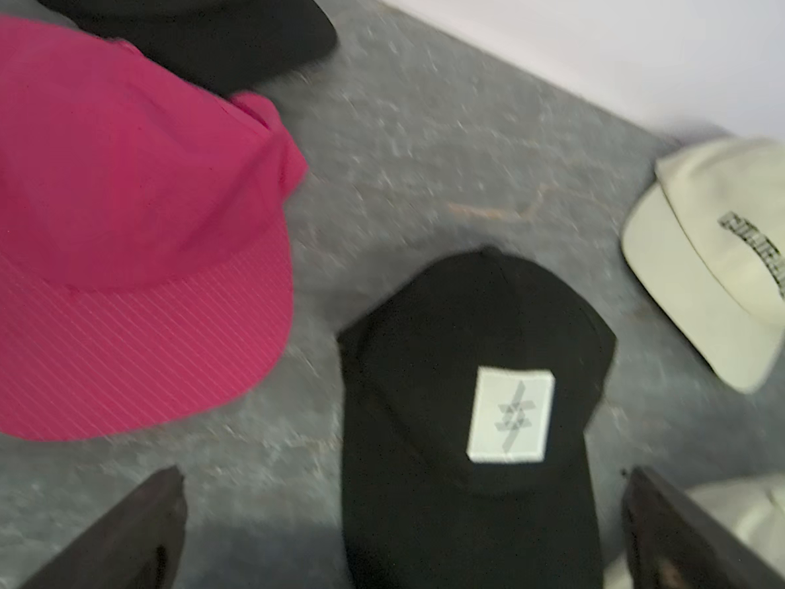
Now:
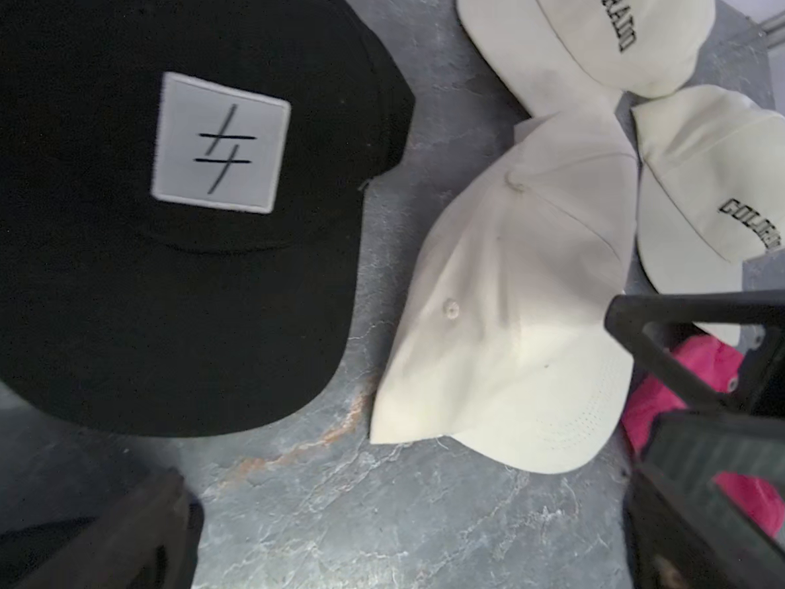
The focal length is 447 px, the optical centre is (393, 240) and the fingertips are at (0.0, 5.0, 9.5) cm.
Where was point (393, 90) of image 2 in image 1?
[607, 342]
